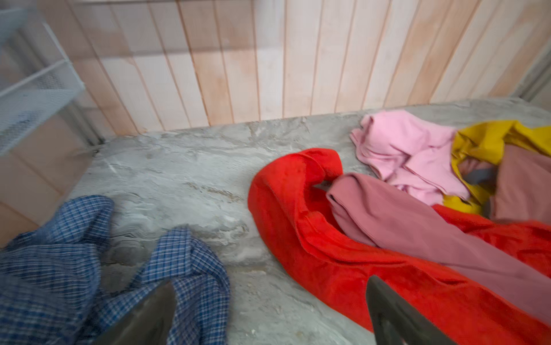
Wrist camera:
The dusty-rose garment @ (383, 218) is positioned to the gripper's right.
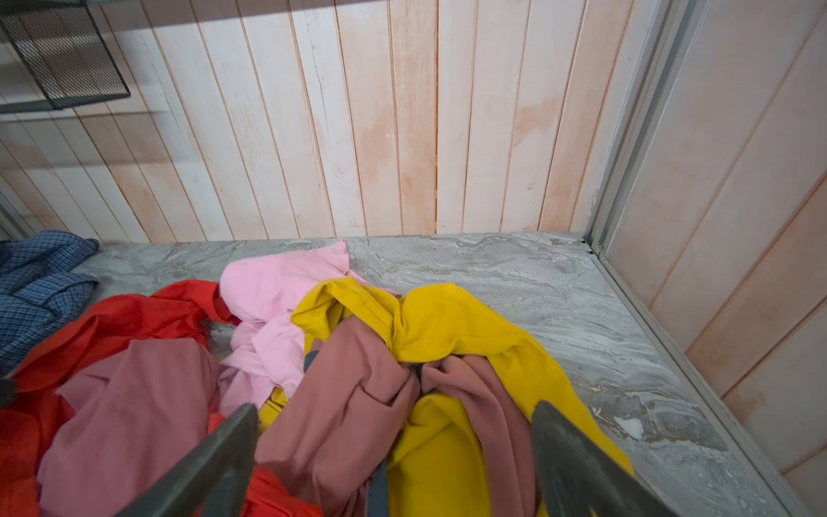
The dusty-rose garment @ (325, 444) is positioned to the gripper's left.
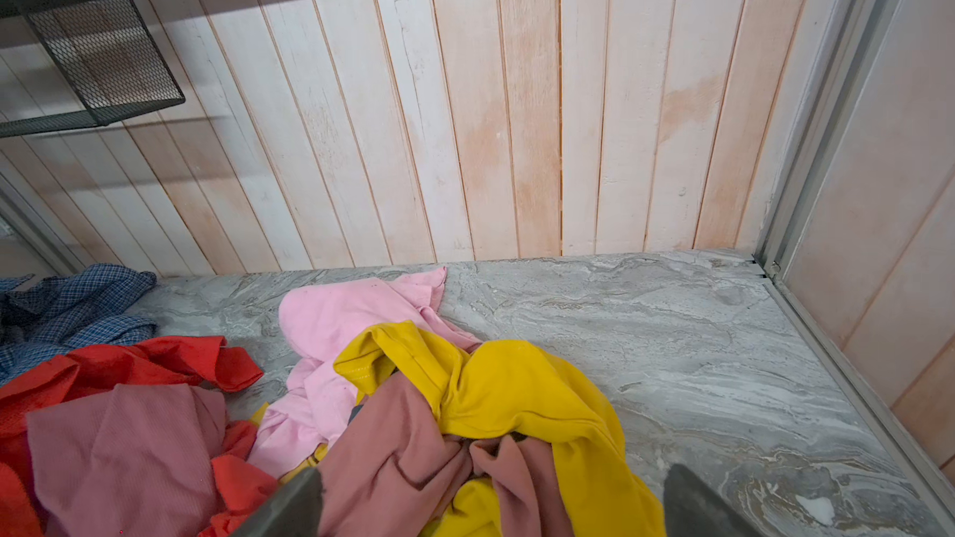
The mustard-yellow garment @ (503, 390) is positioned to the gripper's right.
